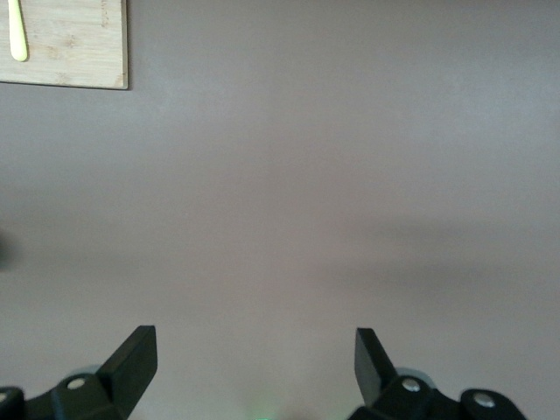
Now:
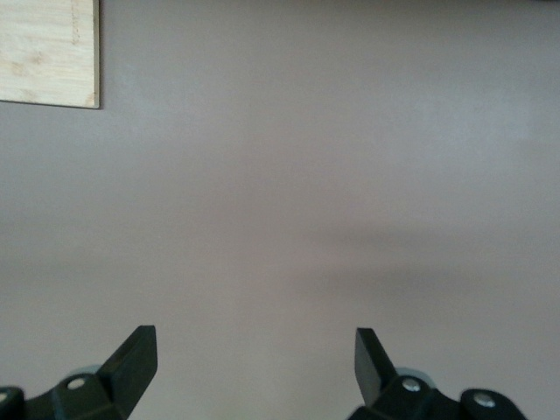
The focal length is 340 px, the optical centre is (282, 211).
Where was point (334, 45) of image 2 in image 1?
[359, 17]
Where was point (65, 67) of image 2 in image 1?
[95, 50]
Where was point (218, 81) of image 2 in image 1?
[241, 59]
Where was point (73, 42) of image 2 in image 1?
[103, 24]
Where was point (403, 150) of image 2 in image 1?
[431, 124]
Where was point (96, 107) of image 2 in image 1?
[125, 87]
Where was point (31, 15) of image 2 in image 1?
out of view
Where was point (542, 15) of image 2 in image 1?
out of view
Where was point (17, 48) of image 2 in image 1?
[51, 33]
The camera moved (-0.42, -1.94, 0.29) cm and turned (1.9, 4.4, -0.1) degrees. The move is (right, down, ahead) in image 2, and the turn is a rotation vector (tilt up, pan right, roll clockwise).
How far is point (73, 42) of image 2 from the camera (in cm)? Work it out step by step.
Match in image 1: (103, 24)
Lens distortion: small
With the camera's turn undone = (103, 24) rotated by (-1.9, -4.4, 0.1) degrees = (72, 30)
Shift in y = 30 − 42 = -12 px
Pixels from centre = 30 − 211 = -181 px
Depth = (focal length × move down − pixels from centre × move ahead) ÷ shift = (340 × (-1.94) − (-181) × 0.29) ÷ (-12) = (-659.6 − (-52.49)) ÷ (-12) = -607.11 ÷ (-12) = 50.6 cm
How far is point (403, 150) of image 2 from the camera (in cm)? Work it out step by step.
Match in image 1: (431, 124)
Lens distortion: small
With the camera's turn undone = (431, 124) rotated by (-1.9, -4.4, 0.1) degrees = (400, 139)
Shift in y = 139 − 150 = -11 px
Pixels from centre = 139 − 211 = -72 px
Depth = (focal length × move down − pixels from centre × move ahead) ÷ shift = (340 × (-1.94) − (-72) × 0.29) ÷ (-11) = (-659.6 − (-20.88)) ÷ (-11) = -638.72 ÷ (-11) = 58.1 cm
